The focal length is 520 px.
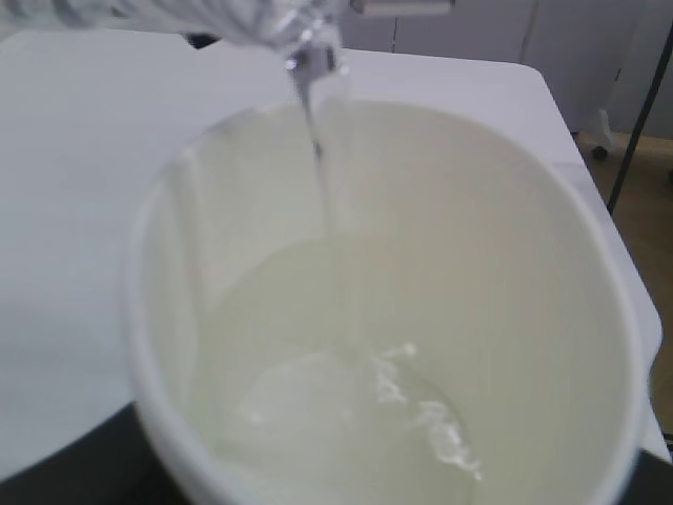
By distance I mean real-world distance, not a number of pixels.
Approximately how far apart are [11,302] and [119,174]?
0.406ft

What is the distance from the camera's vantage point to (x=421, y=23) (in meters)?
1.501

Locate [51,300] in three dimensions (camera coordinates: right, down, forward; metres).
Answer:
(-0.146, 0.033, 0.268)

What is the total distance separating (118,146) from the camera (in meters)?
0.391

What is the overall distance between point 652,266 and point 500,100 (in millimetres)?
1024

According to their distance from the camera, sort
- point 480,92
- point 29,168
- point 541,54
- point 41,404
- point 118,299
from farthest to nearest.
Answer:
point 541,54 > point 480,92 > point 29,168 > point 118,299 > point 41,404

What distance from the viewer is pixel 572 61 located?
152.8 centimetres

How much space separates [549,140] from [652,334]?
207 mm

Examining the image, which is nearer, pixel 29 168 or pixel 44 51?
pixel 29 168

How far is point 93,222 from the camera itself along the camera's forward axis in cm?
31.9

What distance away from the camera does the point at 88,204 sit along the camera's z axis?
0.333m

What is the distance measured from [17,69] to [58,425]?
410mm

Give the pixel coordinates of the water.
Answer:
(318,158)

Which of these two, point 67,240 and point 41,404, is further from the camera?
point 67,240

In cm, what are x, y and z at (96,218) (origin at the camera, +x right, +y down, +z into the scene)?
(-14.9, -1.1, 32.2)

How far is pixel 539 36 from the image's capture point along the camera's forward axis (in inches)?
58.62

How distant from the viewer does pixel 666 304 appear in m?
1.175

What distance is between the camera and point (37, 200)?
13.17 inches
